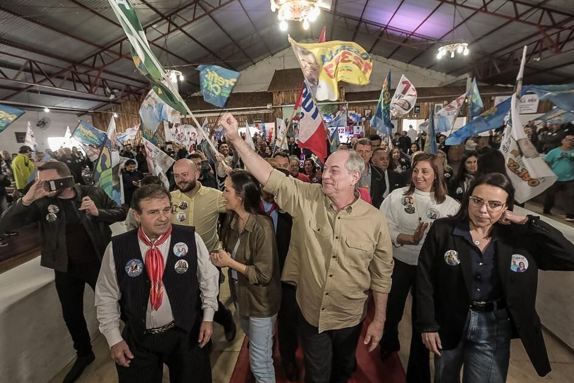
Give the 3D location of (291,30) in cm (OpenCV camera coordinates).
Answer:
(30, -1012, 1771)

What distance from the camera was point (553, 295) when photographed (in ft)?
9.52

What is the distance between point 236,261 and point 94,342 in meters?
2.49

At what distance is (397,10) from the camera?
12.0 meters

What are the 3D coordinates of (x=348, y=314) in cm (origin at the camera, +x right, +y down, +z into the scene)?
(42, 84, 192)

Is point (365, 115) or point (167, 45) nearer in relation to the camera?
point (167, 45)

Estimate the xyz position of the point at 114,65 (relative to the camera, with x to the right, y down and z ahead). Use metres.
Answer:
(-8.14, -5.93, 13.46)

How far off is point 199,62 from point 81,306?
657 inches

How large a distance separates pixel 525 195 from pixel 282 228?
8.28 ft

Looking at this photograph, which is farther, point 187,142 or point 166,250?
point 187,142

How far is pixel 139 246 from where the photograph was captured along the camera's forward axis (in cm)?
183

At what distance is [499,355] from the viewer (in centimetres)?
174

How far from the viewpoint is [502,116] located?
3.93 metres

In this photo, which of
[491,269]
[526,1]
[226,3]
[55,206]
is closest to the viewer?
[491,269]

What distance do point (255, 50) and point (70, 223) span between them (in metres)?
18.5

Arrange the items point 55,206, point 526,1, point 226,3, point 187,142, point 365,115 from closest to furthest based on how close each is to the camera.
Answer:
point 55,206, point 526,1, point 226,3, point 187,142, point 365,115

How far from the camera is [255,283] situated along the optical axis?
1.99 meters

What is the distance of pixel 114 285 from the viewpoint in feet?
5.97

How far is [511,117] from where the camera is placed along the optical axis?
10.8ft

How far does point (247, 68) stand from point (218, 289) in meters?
20.8

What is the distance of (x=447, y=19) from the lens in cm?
1141

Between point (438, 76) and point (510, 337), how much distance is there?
20.3m

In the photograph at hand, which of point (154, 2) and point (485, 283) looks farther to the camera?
point (154, 2)
